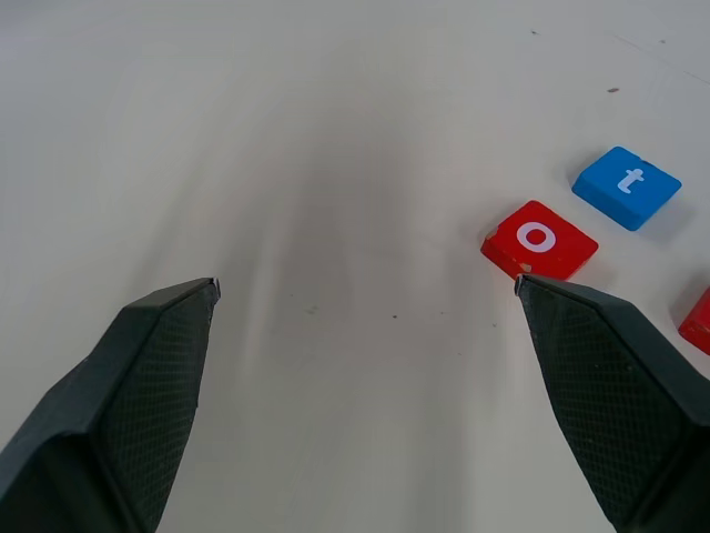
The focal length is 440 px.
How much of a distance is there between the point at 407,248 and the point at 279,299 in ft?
0.18

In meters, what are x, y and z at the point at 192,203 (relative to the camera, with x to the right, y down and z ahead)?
(-0.069, -0.028, 0.194)

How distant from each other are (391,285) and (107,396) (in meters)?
0.12

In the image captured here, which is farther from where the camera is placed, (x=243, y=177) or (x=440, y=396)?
(x=243, y=177)

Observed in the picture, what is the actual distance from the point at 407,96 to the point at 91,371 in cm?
22.3

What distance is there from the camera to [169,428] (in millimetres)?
73

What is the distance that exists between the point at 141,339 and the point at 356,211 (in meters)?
0.14

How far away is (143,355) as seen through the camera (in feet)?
0.21

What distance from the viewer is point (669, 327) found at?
15.6 centimetres

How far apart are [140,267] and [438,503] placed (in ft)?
0.46

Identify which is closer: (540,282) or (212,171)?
(540,282)

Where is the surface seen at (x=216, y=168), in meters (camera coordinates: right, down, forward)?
(-0.063, -0.047, 0.209)

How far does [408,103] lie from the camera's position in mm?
239

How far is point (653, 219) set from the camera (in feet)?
0.61

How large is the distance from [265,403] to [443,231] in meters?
0.10

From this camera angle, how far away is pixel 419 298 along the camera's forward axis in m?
0.17

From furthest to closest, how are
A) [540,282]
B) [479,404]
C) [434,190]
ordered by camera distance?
1. [434,190]
2. [479,404]
3. [540,282]

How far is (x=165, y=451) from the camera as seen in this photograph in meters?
0.07

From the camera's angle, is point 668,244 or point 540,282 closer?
point 540,282

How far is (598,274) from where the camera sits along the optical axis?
0.561ft

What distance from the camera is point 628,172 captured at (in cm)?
18.4

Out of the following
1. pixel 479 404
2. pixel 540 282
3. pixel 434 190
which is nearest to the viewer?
pixel 540 282

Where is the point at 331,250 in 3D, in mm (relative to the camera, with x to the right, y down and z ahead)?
(-7, -6, 181)
